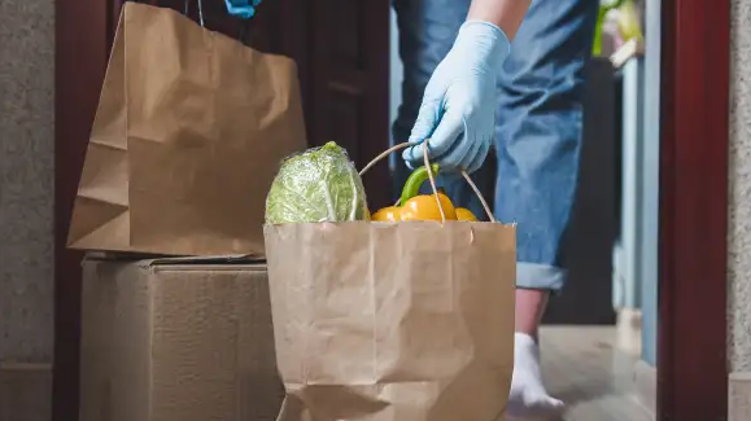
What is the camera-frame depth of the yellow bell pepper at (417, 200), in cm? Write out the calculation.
Edge pixels: (371, 218), (477, 217)
Physical size across the view ≈ 12.9 cm
Size in pixels = √((477 − 371)² + (218 − 217)²) = 106 px
Focal length ≈ 890 px
Distance = focal length × physical size / size in pixels = 890 × 12.9 / 106 = 108.3 cm
